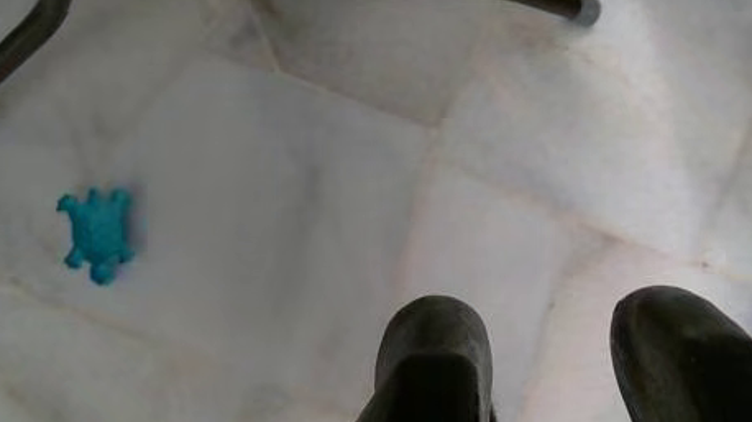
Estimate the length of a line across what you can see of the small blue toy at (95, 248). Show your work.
Actual size ≈ 9.2 cm
Opposite edges: (95, 188), (95, 283)
Apparent size = 283 − 188 = 95 px
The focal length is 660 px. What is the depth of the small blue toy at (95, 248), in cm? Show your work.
Distance from the camera = focal length × actual size ÷ apparent size = 660 × 9.2 ÷ 95 = 63.9 cm
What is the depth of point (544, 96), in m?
0.646
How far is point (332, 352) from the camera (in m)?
0.644
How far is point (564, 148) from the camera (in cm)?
64.4
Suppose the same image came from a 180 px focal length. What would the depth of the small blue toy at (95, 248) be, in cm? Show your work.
Distance from the camera = focal length × actual size ÷ apparent size = 180 × 9.2 ÷ 95 = 17.4 cm
